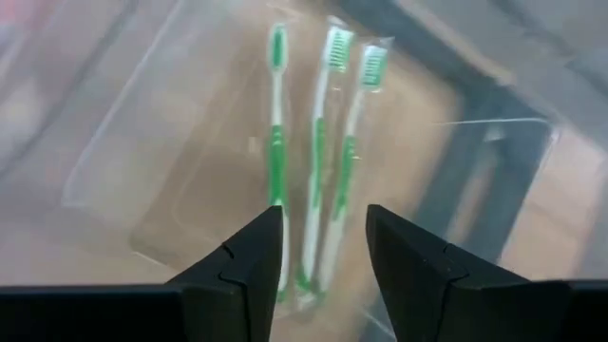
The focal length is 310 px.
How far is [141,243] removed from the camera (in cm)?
19.5

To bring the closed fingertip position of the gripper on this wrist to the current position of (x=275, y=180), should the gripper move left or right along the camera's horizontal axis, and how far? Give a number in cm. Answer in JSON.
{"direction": "left", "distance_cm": 2.9}

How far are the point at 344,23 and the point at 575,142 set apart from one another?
26.0 cm

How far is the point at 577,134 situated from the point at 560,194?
63 millimetres

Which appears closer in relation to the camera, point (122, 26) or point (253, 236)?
point (253, 236)

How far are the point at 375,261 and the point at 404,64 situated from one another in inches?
7.88

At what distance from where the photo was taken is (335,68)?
23.1 cm

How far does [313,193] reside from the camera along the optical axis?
22.3 centimetres

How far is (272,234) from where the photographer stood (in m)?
0.082

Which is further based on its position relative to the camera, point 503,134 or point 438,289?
point 503,134

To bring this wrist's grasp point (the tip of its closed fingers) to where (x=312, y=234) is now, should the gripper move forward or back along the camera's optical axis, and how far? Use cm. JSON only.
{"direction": "forward", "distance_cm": 11.2}

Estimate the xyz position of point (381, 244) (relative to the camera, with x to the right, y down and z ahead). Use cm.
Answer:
(2.4, 2.3, 9.4)

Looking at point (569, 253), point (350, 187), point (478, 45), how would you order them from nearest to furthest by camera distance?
point (350, 187) → point (478, 45) → point (569, 253)

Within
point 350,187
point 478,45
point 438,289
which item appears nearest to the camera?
point 438,289

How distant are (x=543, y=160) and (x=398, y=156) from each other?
0.156m

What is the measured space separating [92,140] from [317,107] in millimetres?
147

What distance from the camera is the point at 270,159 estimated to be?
0.218 metres

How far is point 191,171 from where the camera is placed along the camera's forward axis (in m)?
0.205

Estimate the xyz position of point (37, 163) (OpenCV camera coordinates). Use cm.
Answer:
(-15.6, -0.3, 18.0)

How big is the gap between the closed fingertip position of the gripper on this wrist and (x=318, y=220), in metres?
0.117

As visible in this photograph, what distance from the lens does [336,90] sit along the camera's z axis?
23.0 cm

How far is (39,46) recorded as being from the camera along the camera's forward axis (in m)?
0.180

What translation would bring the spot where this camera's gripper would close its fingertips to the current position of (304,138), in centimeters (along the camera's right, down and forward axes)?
(-0.9, -4.0, 11.5)

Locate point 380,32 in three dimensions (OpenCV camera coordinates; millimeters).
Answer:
(62, -108, 245)

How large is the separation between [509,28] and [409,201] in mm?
192

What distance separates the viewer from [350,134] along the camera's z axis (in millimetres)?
234
